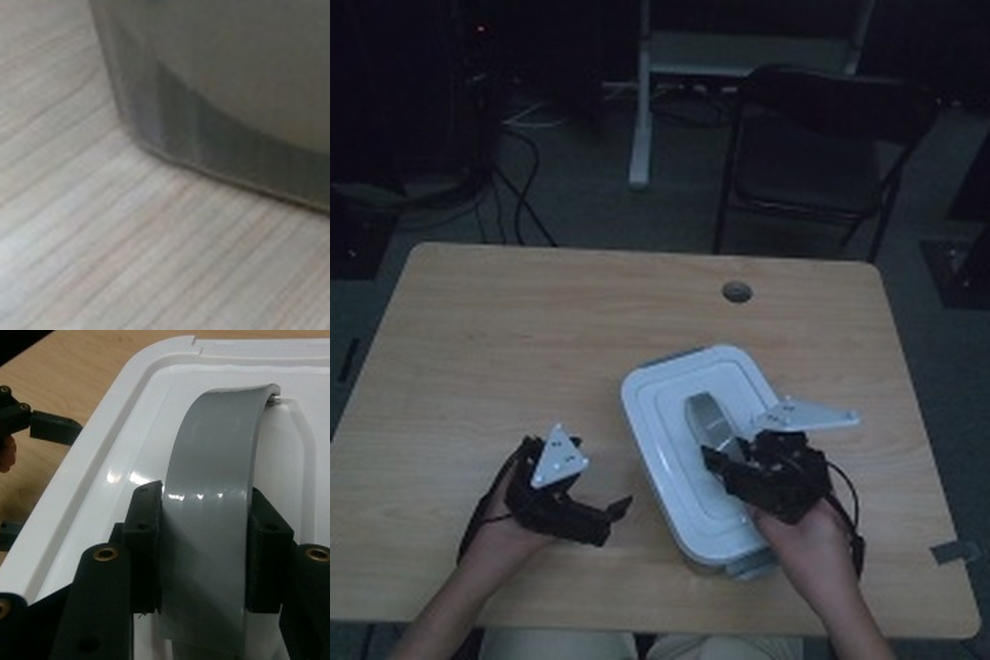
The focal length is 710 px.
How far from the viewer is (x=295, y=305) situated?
0.533 feet

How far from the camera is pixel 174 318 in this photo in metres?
0.162

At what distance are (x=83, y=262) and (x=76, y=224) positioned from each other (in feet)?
0.039

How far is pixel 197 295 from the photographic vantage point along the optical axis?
0.165 metres

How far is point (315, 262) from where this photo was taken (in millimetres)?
170

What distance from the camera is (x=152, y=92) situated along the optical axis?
172 millimetres

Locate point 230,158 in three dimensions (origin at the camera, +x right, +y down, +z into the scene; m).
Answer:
(0.016, -0.001, 0.176)

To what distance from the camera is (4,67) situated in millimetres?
217

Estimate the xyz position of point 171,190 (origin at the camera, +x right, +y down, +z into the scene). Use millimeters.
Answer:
(2, 7, 185)

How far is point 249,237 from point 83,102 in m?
0.065

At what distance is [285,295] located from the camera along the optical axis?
16.4 centimetres

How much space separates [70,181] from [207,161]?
3.7cm

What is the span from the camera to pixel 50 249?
17.5cm

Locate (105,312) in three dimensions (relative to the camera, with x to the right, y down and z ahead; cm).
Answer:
(-1.3, 3.4, 16.4)

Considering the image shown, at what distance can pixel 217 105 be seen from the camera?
0.543ft

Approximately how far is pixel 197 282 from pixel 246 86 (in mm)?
47
